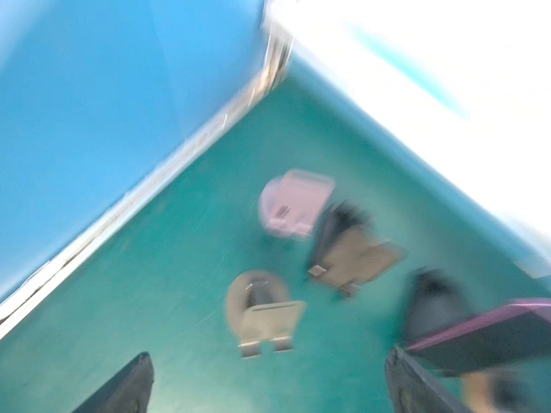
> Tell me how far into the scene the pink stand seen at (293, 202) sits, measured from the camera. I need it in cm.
29 cm
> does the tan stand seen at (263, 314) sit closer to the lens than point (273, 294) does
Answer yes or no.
yes
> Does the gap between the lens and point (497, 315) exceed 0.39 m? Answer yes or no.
no
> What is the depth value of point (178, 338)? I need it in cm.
26 cm
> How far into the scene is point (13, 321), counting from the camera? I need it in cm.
23 cm
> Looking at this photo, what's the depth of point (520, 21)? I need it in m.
0.28 m
